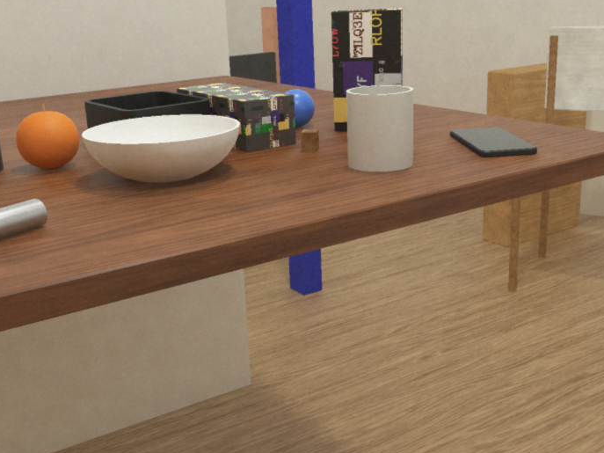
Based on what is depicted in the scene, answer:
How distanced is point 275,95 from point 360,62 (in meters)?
0.144

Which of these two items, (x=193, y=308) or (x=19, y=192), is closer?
(x=19, y=192)

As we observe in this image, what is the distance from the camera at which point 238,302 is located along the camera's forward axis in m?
2.115

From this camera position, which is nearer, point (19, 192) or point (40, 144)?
point (19, 192)

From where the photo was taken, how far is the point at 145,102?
121.6 cm

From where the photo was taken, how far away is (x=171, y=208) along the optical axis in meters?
0.816

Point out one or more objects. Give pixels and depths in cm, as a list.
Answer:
- box (253,113): 105.9 cm
- phone (492,142): 101.9 cm
- mug (380,127): 91.7 cm
- bowl (163,154): 86.8 cm

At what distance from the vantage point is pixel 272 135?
42.62 inches

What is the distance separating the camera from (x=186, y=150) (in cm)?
87.4

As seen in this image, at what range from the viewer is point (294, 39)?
2541 millimetres

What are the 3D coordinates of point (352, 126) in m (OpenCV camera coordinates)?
(0.059, -0.116, 0.935)

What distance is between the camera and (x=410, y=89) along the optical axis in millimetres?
944

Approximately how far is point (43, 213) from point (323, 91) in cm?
91.5

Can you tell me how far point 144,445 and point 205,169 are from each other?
3.922 feet

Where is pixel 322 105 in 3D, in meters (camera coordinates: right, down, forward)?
(0.036, -0.215, 1.432)

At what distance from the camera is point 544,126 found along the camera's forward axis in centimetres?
115.4

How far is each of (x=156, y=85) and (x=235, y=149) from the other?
0.790m
